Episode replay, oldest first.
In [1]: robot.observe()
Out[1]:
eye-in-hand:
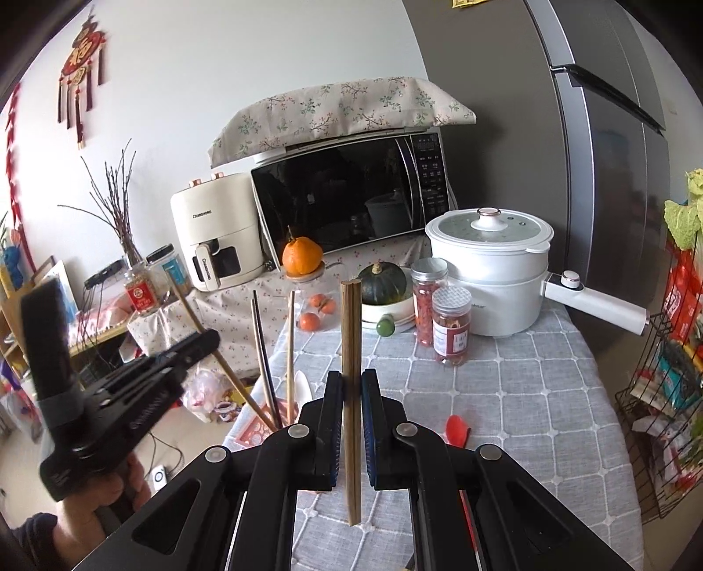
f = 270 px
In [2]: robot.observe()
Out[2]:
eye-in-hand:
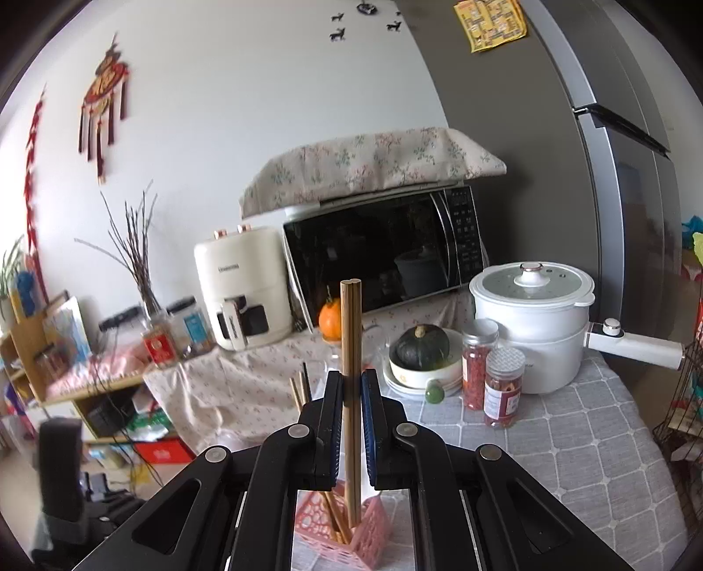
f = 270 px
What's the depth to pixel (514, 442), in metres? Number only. 0.307
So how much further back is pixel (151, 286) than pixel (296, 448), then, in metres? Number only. 0.721
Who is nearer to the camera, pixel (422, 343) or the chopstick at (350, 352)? chopstick at (350, 352)
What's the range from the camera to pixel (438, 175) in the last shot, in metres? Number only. 0.513
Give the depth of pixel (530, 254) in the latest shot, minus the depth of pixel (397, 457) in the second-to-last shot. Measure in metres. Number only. 0.565
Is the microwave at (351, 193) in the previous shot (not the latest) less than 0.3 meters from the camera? No
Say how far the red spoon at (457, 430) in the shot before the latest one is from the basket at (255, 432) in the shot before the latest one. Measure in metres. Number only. 0.247
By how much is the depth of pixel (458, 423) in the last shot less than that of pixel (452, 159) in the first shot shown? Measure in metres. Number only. 0.389
